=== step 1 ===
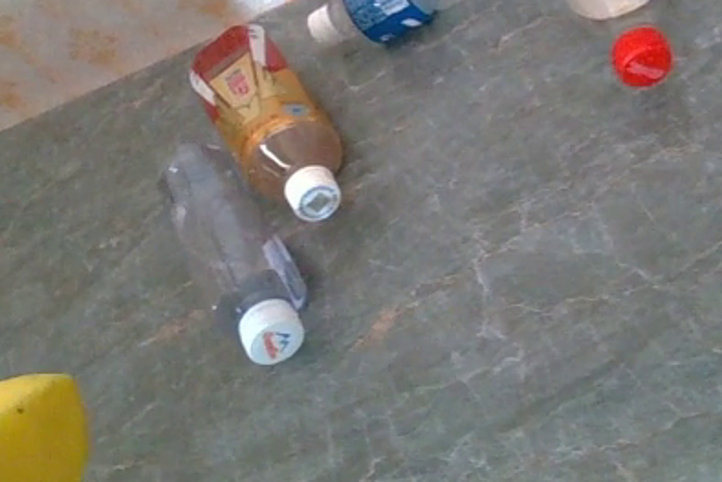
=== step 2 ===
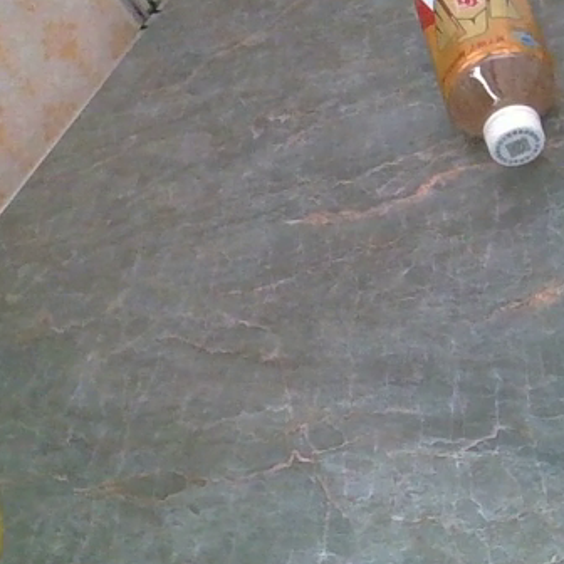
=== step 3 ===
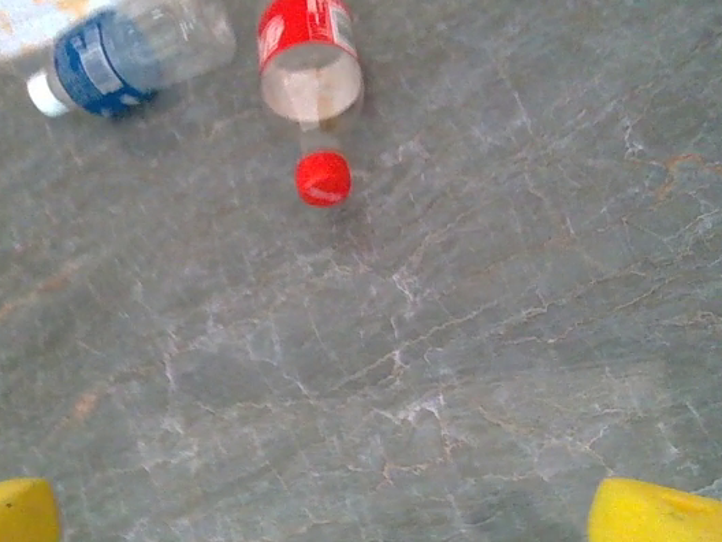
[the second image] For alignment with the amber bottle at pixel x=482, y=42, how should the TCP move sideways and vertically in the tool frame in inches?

right: 3.5, up: 0.8

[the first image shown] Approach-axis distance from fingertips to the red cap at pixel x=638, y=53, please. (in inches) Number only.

11.1

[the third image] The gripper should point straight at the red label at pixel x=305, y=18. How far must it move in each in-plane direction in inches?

left: 0.4, up: 3.4

